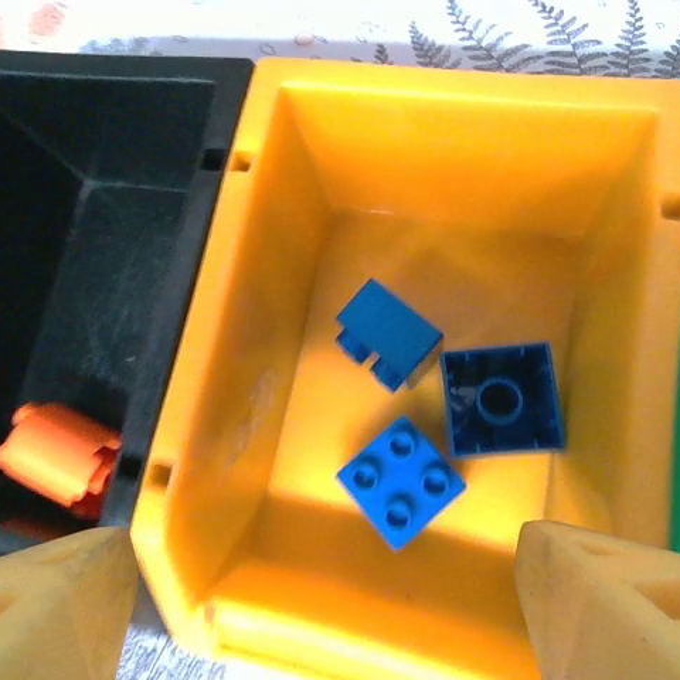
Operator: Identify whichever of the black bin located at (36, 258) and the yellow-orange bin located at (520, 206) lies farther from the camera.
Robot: black bin
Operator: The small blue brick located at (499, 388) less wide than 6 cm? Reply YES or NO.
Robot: YES.
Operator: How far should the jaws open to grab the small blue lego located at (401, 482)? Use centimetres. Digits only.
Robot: 3.1
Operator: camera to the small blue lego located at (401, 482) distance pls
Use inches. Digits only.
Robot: 7.2
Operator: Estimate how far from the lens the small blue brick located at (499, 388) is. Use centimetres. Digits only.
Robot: 16.5
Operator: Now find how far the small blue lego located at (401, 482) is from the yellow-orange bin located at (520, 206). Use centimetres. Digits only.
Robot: 10.2
